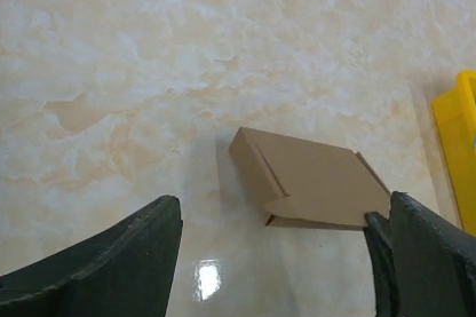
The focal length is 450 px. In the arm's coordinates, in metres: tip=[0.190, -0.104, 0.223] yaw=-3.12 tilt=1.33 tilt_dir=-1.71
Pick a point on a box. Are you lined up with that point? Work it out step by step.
Box: at (306, 183)
Going straight down, the gripper lands at: (128, 276)
Gap right in the picture ≈ 0.107 m
Gap up in the picture ≈ 0.068 m
Picture right, in the arm's axes = (cos(yaw), sin(yaw)) = (cos(-3.12), sin(-3.12)) = (-1.000, -0.022)
Picture up, in the arm's axes = (-sin(yaw), cos(yaw)) = (0.022, -1.000)
Move = gap right * picture right + gap up * picture up = 0.107 * (-1.000, -0.022) + 0.068 * (0.022, -1.000) = (-0.106, -0.070) m
Goal = tip + move = (0.190, -0.104) + (-0.106, -0.070) = (0.084, -0.174) m
Distance to move = sqrt((-0.106)^2 + (-0.070)^2) = 0.127 m
Lined up (within 0.02 m)? 0.127 >= 0.02, so no
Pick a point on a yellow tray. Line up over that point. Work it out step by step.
Yellow tray: at (471, 169)
Going straight down, the gripper lands at: (128, 276)
Gap right in the picture ≈ 0.354 m
Gap up in the picture ≈ 0.136 m
Picture right, in the arm's axes = (cos(yaw), sin(yaw)) = (cos(-3.12), sin(-3.12)) = (-1.000, -0.022)
Picture up, in the arm's axes = (-sin(yaw), cos(yaw)) = (0.022, -1.000)
Move = gap right * picture right + gap up * picture up = 0.354 * (-1.000, -0.022) + 0.136 * (0.022, -1.000) = (-0.351, -0.144) m
Goal = tip + move = (0.190, -0.104) + (-0.351, -0.144) = (-0.161, -0.248) m
Distance to move = sqrt((-0.351)^2 + (-0.144)^2) = 0.379 m
Already lined up (within 0.02 m)? 0.379 >= 0.02, so no
